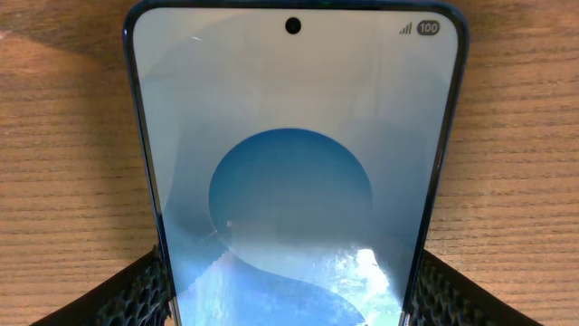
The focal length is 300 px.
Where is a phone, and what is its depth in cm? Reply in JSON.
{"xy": [294, 93], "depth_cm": 6.7}
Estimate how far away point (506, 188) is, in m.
0.085
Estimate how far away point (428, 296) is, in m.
0.086
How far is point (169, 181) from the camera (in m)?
0.077
